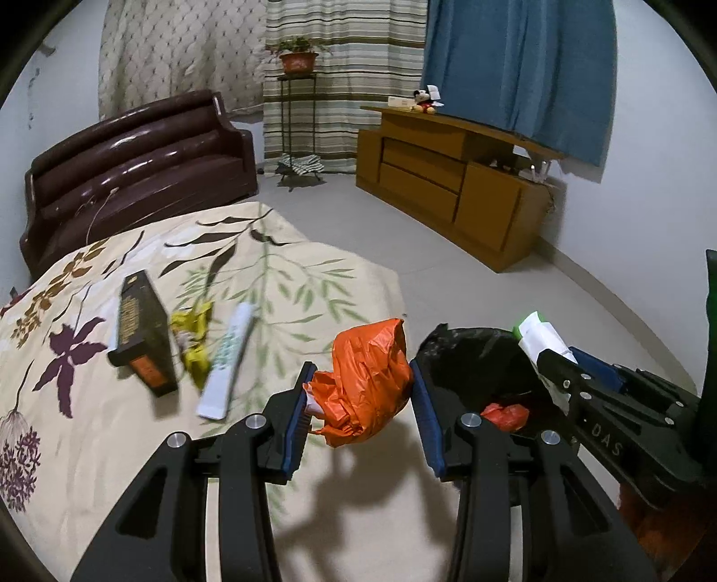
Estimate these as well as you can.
Q: What's the front-to-back distance from the surface at <382, 459> to the surface at <180, 317>, relative to the camera (millimeters)? Digits only.
A: 48
Q: What's the front-to-back distance from the surface at <336, 296> to the bin seen at <475, 358>, relative to the camera (millimeters)? Digits only.
A: 129
Q: What's the front-to-back distance from the surface at <155, 414> to the metal stand seen at <290, 123>, relative to the camera (millimeters)? Digits only.
A: 1731
Q: What's the front-to-back distance from the surface at <358, 318> to the surface at <360, 139>, relative to the camera (millimeters)? Digits only.
A: 1568
Q: Estimate the camera's range to the surface at <487, 245>. Answer in millimeters. Digits only.
A: 1300
Q: How distant is the metal stand seen at <290, 123> from the bin seen at <475, 358> (millimeters)? Digits only.
A: 2294
